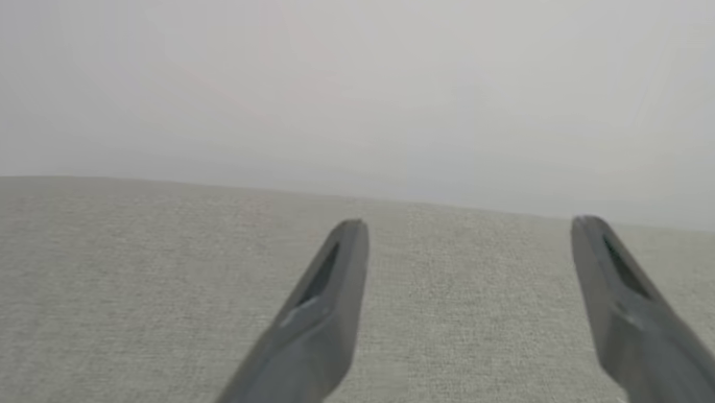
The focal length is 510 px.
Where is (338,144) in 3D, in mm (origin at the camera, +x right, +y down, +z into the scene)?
(-20, -59, 539)

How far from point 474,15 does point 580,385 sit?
1.132ft

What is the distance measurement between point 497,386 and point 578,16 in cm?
37.2

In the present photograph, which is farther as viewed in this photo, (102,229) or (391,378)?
(102,229)

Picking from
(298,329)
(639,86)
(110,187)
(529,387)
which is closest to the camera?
(298,329)

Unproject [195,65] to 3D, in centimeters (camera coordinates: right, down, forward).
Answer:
(-14.8, -12.7, 50.0)

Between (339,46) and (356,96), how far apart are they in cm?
5.2

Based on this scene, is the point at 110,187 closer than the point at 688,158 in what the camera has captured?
Yes

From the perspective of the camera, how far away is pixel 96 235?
14.02 inches

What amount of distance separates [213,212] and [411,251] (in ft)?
0.460

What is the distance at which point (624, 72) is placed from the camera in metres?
0.486

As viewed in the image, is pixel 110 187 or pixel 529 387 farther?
pixel 110 187

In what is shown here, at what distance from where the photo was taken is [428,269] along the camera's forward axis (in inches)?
12.89

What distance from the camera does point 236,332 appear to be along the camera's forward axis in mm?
286

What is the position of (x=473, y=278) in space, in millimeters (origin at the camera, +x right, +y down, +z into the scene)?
(72, 49, 320)

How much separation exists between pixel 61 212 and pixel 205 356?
17.4 cm

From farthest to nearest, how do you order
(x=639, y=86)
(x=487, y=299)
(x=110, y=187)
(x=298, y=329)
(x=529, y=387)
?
(x=639, y=86) → (x=110, y=187) → (x=487, y=299) → (x=529, y=387) → (x=298, y=329)

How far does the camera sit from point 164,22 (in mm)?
481

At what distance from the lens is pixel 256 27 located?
479 mm

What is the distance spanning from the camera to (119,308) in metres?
0.301

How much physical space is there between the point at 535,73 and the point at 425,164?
152 millimetres

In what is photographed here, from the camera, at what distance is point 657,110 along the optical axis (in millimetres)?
506

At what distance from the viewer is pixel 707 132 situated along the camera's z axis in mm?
518
